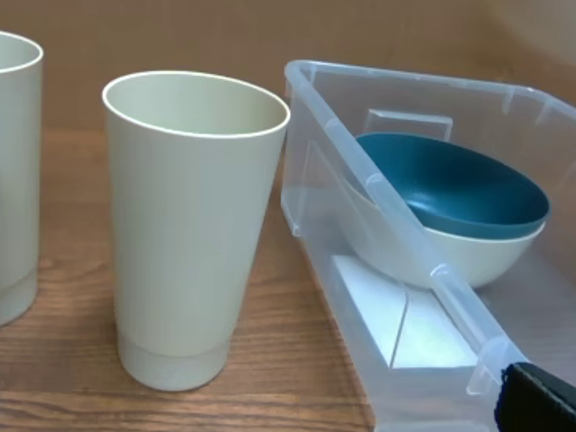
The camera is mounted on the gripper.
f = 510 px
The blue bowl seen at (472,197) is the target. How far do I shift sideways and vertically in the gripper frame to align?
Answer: 20.5 centimeters right, 13.5 centimeters down
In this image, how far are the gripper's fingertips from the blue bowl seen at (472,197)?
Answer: 43.2 centimeters
